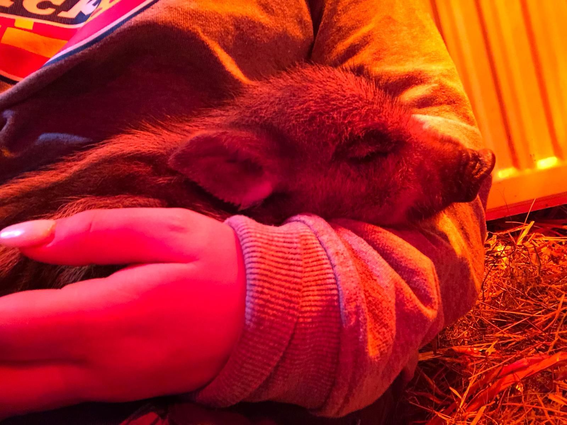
I'd like the distance from the camera to the ribbed knit cuff near <282, 321>. Reply in plain English. Around 263 millimeters.
